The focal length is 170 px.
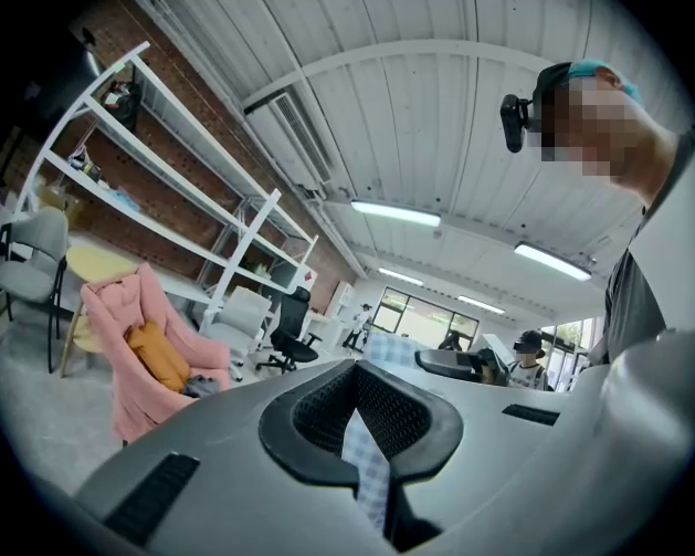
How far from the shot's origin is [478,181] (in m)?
1.426

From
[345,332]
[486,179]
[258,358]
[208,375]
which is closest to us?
[208,375]

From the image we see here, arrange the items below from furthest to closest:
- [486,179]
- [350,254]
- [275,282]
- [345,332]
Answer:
[345,332]
[350,254]
[275,282]
[486,179]

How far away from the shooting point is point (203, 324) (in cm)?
135.2

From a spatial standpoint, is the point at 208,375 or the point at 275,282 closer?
the point at 208,375

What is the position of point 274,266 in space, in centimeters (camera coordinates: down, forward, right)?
(-19.7, 281.6, -128.4)

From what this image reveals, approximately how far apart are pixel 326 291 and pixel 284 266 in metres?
2.307

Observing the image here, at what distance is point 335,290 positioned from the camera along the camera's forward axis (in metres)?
5.415

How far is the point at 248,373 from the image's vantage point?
166.2cm

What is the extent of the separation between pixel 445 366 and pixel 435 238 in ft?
10.013

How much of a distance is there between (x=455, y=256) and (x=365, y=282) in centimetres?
370.7

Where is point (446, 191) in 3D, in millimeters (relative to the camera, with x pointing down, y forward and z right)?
(-1107, 1809, 1260)

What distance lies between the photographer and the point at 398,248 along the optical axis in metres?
3.857

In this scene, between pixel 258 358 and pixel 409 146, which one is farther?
pixel 258 358

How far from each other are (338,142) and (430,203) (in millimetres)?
1511

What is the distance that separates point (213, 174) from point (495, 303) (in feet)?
21.192

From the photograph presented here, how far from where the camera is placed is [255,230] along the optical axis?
176.2cm

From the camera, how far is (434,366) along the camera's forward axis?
0.645 ft

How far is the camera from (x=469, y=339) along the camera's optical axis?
4.804 meters

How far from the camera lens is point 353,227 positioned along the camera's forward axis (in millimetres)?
3916

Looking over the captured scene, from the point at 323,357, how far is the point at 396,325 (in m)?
3.041

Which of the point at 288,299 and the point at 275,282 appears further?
the point at 275,282

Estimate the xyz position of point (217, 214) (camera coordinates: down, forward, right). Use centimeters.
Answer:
(-77.3, 168.9, -159.4)
